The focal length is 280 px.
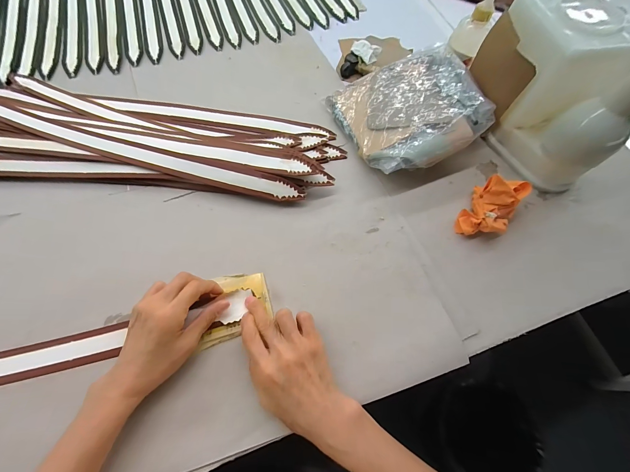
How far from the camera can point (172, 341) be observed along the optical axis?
0.281 metres

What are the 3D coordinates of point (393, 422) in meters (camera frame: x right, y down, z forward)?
(0.220, 0.526, 0.777)

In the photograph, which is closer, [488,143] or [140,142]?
[140,142]

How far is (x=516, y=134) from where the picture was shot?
0.449m

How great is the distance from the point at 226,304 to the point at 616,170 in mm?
649

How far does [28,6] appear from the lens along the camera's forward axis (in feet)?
1.993

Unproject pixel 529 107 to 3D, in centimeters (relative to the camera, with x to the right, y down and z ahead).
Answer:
(31.9, -19.2, 41.1)

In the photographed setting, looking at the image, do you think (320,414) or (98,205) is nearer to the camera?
(320,414)

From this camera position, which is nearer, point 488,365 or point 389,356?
point 389,356

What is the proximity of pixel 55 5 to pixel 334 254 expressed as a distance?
0.847 meters

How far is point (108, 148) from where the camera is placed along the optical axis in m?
0.419

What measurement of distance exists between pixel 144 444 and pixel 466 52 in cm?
73.2

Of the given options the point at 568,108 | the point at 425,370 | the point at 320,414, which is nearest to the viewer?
the point at 320,414

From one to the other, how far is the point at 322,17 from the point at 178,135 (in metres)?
0.443

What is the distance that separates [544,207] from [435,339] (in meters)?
0.290

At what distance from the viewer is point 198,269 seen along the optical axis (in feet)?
1.219

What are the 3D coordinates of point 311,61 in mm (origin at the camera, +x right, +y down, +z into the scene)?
(-6, -356, 565)

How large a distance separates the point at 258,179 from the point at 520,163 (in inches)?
16.78

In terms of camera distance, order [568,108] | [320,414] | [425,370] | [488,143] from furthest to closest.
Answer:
[488,143]
[568,108]
[425,370]
[320,414]

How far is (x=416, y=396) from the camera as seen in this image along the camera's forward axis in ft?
2.597

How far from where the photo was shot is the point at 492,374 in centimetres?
77.2

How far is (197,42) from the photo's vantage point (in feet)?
1.880

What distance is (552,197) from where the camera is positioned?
44.2 cm
